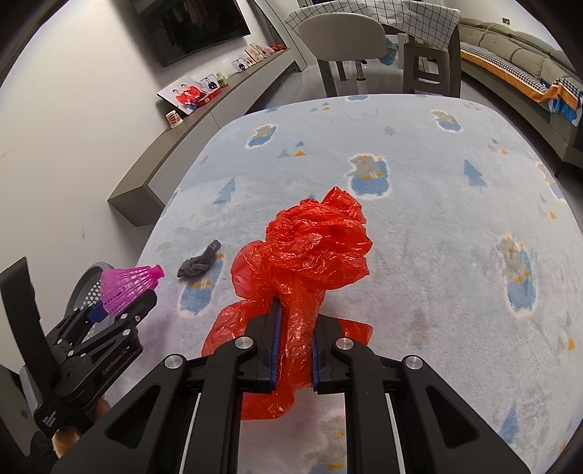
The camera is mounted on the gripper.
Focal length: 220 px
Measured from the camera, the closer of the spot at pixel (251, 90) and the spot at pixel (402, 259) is the spot at pixel (402, 259).
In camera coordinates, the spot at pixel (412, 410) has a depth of five centimetres.
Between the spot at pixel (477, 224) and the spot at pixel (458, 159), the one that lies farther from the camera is the spot at pixel (458, 159).
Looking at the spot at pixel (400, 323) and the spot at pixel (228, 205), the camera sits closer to the spot at pixel (400, 323).
